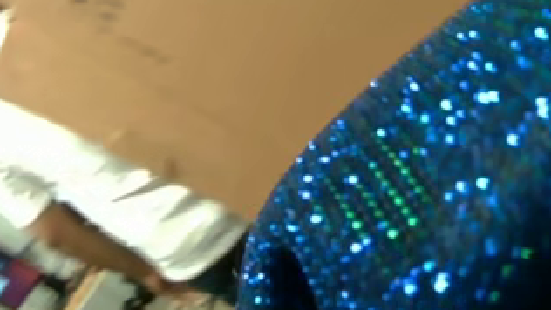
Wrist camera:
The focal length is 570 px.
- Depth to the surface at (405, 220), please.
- 7.2 cm
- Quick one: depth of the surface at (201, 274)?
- 116.5 cm
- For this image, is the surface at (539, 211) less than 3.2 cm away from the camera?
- No
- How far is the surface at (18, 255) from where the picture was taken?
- 245.4 cm
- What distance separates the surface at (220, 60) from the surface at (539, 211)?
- 87.7 cm
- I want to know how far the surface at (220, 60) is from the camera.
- 92.0 cm
